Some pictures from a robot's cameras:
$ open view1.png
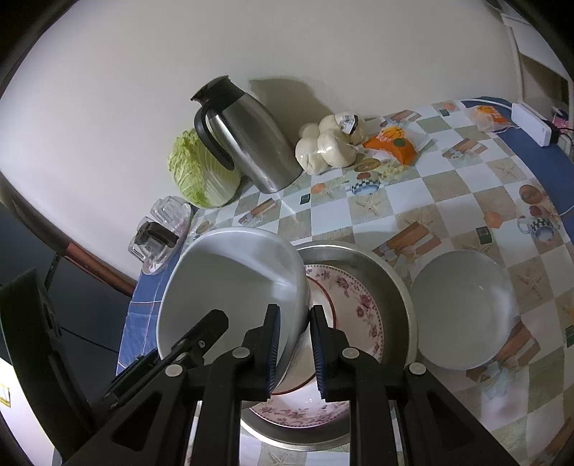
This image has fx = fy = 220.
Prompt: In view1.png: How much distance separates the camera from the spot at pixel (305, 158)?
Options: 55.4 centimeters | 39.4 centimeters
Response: 39.4 centimeters

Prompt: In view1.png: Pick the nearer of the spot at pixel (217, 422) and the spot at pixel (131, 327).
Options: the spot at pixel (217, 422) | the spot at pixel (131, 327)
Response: the spot at pixel (217, 422)

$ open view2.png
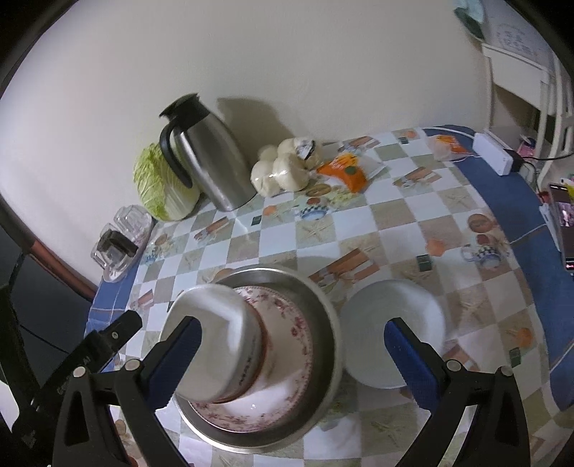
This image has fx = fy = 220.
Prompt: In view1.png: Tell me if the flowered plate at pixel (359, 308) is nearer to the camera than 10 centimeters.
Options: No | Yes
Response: No

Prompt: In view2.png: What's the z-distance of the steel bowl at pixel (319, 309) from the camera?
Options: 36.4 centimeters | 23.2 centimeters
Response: 23.2 centimeters

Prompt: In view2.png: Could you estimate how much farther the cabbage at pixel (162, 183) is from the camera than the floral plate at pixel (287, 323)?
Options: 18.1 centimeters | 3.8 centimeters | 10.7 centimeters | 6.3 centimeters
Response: 18.1 centimeters

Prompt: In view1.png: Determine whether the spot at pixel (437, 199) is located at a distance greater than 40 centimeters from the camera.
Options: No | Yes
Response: No

